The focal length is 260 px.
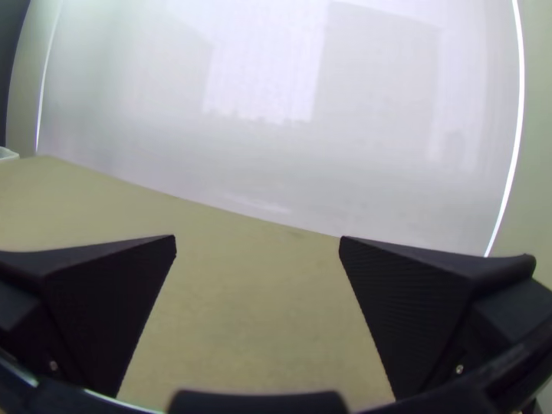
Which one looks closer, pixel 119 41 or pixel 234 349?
pixel 234 349

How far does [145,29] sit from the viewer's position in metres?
0.621

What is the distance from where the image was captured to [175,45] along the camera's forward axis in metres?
0.621

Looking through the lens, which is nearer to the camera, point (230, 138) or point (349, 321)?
point (349, 321)

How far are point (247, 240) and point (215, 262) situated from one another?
0.102 meters

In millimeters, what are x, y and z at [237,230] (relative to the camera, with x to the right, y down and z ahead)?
(-74, 46, 503)

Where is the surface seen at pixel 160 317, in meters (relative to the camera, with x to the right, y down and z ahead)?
(-0.120, 0.122, 0.246)

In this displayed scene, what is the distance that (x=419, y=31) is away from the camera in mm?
495

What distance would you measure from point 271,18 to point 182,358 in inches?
28.73

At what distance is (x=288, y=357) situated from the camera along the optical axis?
23.4cm

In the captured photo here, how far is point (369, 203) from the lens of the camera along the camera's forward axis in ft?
2.081

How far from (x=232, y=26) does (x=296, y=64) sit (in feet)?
0.698

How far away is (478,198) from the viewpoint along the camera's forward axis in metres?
0.571

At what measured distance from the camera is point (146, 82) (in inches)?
26.15

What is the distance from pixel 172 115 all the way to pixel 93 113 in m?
0.363

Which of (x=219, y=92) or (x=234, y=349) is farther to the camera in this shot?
(x=219, y=92)

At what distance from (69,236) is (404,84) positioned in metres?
0.766

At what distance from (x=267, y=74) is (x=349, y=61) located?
8.23 inches

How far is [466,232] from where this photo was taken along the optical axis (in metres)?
0.599

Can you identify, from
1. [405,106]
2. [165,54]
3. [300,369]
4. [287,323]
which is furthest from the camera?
[165,54]

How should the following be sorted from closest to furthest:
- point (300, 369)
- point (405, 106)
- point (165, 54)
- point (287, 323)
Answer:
point (300, 369), point (287, 323), point (405, 106), point (165, 54)

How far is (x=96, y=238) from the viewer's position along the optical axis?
34.0 centimetres

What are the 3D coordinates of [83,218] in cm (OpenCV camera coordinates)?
(-34.1, 3.2, 38.1)
